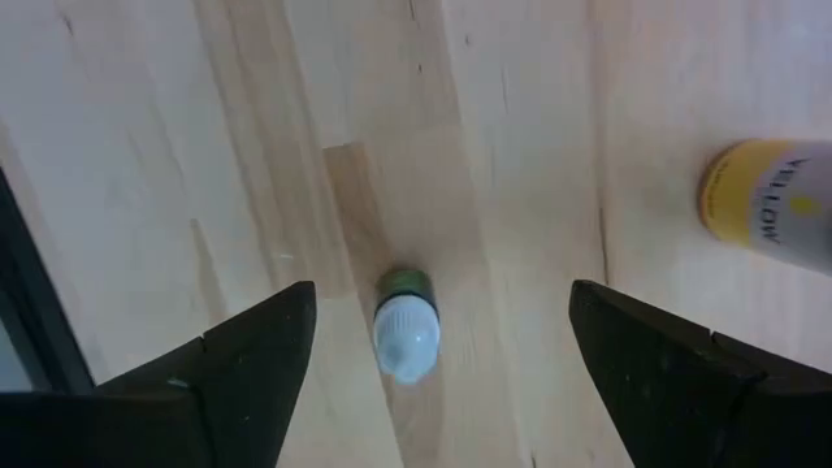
width of the small white-capped bottle at [406, 325] in scene = 18 mm
depth at the small white-capped bottle at [406, 325] = 111 mm
distance camera to the yellow-labelled bottle at [761, 208] = 115 mm
